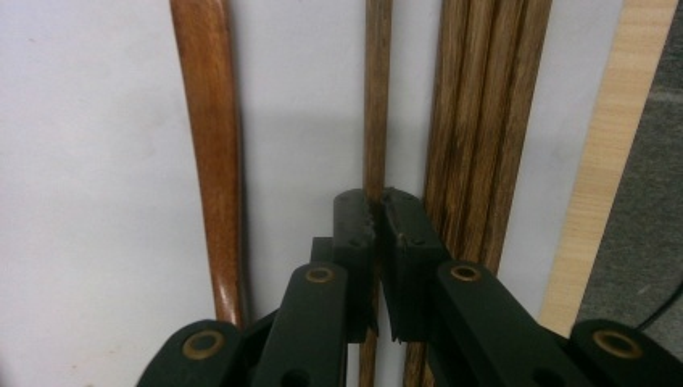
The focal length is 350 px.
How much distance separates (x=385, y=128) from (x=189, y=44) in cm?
6.0

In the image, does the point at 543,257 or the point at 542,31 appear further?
the point at 543,257

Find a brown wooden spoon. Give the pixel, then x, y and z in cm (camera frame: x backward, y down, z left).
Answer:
(210, 145), at (-10.3, -1.4, 3.8)

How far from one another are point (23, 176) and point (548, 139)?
0.559 feet

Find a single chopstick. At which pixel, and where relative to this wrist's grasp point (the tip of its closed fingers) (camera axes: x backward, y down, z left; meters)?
(374, 97), offset (0.010, -0.035, -0.001)

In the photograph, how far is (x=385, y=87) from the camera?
102 millimetres

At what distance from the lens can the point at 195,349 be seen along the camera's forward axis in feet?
0.176

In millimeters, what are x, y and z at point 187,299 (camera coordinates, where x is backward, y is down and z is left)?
(-126, 38, 56)

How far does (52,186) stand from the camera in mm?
118

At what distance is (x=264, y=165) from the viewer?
0.111 m

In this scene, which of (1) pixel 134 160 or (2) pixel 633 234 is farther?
(2) pixel 633 234

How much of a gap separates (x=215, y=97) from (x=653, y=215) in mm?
1036

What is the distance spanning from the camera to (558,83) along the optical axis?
0.329ft

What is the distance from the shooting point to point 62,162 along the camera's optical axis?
0.378ft

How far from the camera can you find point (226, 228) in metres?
0.109

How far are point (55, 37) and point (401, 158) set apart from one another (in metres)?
0.112

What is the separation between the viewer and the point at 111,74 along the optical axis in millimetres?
107

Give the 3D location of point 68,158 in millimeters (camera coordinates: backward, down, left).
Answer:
(-115, -12, 90)

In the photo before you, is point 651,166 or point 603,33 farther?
point 651,166
